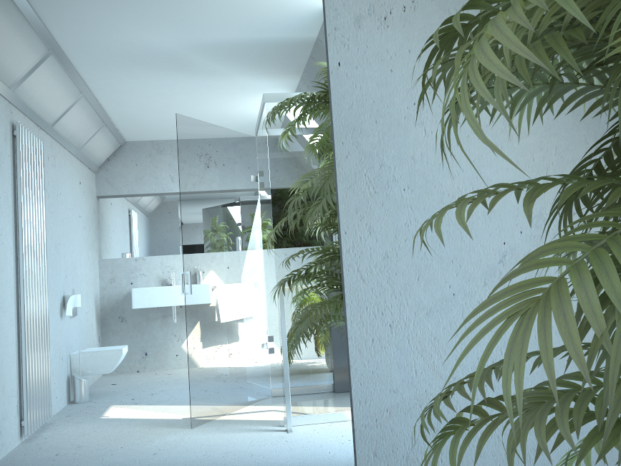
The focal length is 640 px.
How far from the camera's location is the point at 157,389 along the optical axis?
172 centimetres

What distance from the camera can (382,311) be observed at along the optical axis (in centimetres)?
180

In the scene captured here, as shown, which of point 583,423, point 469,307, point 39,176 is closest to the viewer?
point 583,423

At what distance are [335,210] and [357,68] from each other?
1.38 feet

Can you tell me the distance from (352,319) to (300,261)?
218 millimetres

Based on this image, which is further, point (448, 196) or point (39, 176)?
point (448, 196)

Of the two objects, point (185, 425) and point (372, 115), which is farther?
point (372, 115)

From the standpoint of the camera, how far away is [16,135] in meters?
1.71

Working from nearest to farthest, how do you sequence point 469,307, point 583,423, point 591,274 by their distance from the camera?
point 591,274
point 583,423
point 469,307

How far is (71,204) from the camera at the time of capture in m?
1.72

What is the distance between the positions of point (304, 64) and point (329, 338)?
0.79m

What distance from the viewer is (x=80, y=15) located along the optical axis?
69.3 inches

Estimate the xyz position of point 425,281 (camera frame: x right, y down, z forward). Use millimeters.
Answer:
(330, 138, 1827)

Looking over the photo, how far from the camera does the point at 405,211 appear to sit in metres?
1.83

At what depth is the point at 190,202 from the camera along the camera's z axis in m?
1.77

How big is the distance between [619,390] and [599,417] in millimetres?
144

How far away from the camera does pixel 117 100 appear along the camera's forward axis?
69.2 inches

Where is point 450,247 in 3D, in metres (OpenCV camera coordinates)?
(0.41, 0.04, 1.85)

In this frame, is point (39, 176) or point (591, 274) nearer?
point (591, 274)

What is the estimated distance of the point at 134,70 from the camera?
1.77 metres

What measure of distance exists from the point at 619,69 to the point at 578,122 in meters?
1.27

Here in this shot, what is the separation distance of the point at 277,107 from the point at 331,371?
2.50 feet

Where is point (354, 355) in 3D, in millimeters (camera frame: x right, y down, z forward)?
(122, 343, 1783)
